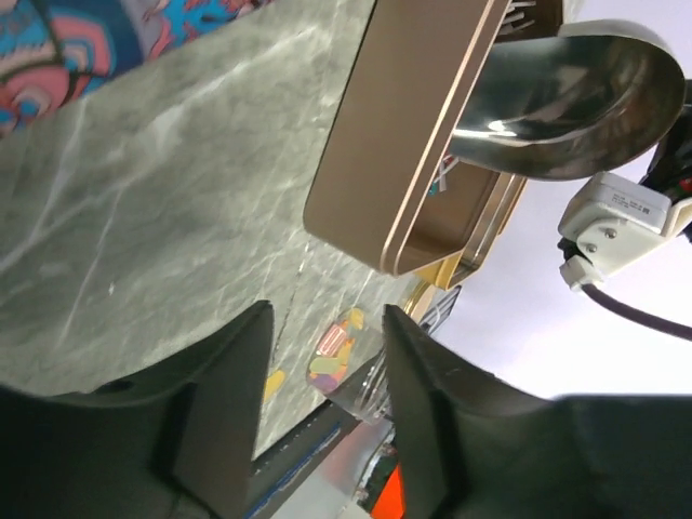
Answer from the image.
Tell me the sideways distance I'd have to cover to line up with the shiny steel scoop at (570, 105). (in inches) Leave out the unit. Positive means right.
+6.8
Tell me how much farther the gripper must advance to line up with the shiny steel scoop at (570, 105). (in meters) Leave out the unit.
0.210
